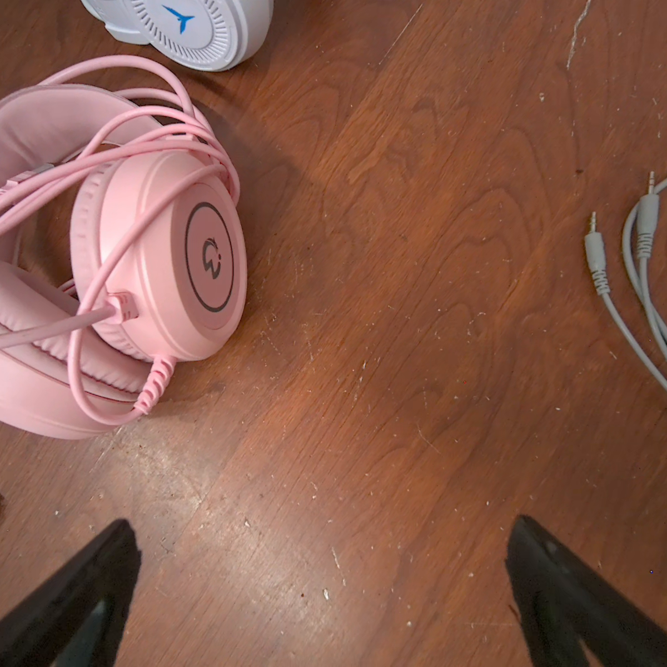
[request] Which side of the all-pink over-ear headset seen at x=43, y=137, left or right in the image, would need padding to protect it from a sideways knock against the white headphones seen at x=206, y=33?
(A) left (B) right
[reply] B
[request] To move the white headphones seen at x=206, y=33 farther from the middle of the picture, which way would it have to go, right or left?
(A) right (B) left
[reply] B
